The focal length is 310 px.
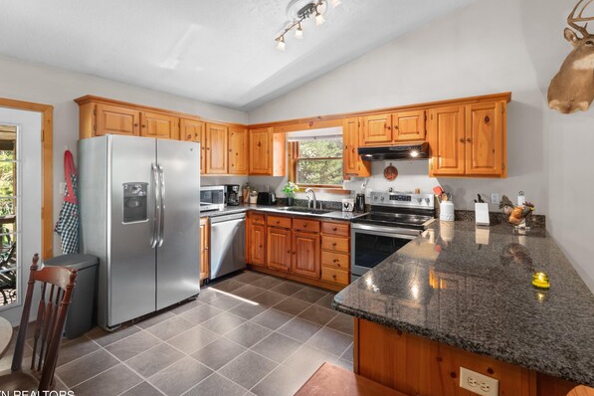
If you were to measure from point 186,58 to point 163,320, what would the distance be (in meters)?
2.72

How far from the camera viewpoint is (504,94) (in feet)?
9.24

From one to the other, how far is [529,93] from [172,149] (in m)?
3.60

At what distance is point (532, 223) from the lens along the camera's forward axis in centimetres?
295

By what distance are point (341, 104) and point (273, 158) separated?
125 cm

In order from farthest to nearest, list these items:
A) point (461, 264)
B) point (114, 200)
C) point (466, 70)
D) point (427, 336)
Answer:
point (466, 70) → point (114, 200) → point (461, 264) → point (427, 336)

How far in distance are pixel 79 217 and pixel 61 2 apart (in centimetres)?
189

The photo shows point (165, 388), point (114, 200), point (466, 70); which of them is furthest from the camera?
point (466, 70)

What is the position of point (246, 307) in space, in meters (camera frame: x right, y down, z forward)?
(-0.54, 1.17, 3.26)

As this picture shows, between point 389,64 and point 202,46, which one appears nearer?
point 202,46

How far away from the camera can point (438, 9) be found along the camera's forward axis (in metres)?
3.28

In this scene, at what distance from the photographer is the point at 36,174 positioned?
299cm

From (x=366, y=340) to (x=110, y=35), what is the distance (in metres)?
3.18

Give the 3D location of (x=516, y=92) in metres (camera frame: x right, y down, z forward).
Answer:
(2.18, -1.05, 3.02)

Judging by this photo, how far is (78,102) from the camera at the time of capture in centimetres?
322

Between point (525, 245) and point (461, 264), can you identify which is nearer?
point (461, 264)

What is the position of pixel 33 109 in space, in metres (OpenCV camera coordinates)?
(-2.48, -0.83, 2.96)

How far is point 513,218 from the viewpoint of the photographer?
2674 millimetres

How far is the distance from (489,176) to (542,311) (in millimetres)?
2211

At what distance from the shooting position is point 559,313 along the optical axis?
1054mm

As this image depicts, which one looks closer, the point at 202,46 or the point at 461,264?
the point at 461,264

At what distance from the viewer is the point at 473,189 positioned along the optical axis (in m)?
3.27

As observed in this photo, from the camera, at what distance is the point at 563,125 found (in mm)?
2814
